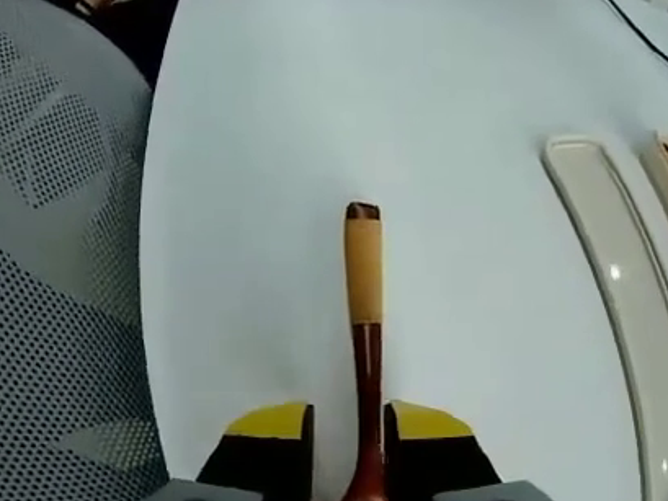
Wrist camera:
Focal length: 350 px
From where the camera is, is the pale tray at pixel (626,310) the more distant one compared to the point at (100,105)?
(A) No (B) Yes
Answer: A
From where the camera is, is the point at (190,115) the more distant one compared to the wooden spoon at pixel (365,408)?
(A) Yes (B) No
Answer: A
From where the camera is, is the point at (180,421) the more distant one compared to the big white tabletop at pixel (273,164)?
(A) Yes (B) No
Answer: B
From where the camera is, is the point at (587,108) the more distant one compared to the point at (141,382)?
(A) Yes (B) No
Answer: A
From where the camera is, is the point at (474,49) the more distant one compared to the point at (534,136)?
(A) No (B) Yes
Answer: B
